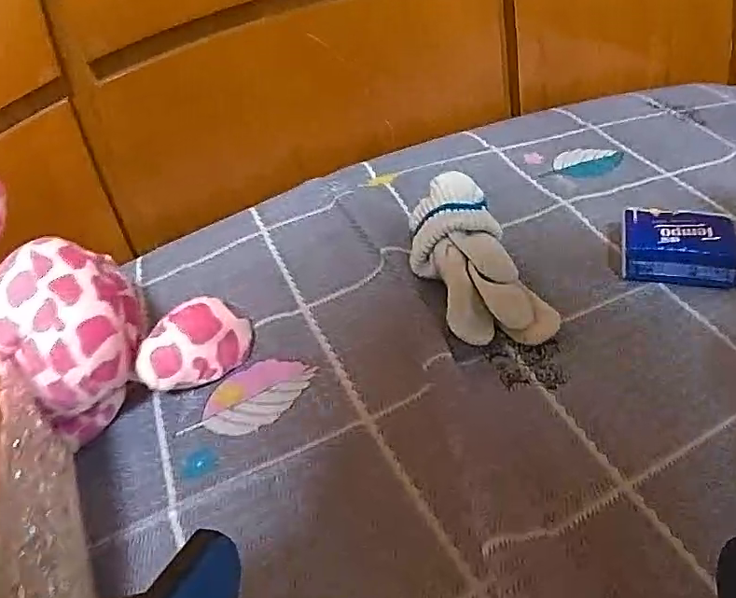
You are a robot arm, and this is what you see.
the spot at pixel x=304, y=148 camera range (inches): 19.4
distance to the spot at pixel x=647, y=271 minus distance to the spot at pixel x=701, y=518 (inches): 4.5
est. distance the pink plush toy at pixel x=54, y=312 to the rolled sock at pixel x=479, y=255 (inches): 8.5
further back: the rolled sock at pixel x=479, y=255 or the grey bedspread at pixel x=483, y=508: rolled sock
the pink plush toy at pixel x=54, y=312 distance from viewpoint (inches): 9.1
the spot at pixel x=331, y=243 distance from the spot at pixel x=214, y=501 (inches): 7.9
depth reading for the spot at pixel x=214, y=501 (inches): 9.6
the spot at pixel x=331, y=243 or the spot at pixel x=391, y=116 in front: spot at pixel x=331, y=243
